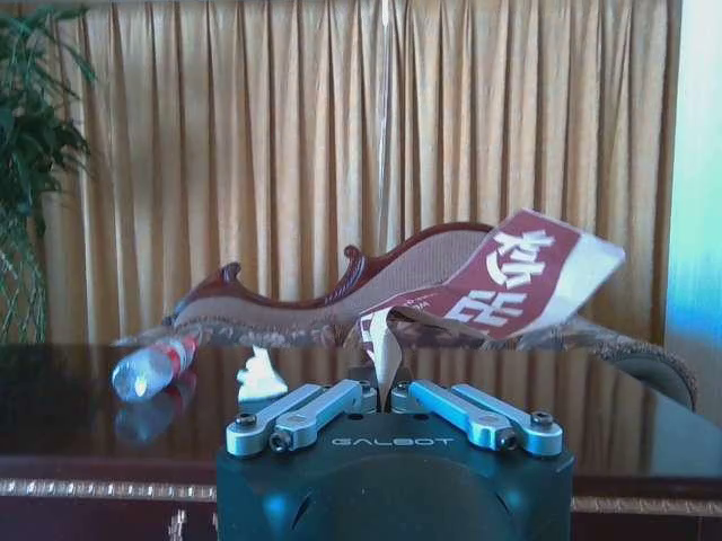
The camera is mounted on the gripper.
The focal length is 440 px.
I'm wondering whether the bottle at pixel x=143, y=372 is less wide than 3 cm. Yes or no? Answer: no
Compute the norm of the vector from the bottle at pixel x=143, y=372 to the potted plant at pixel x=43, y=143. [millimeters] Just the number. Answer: 1861
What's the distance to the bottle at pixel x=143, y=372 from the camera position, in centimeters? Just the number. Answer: 59.7
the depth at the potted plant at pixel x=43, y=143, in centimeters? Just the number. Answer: 192.7
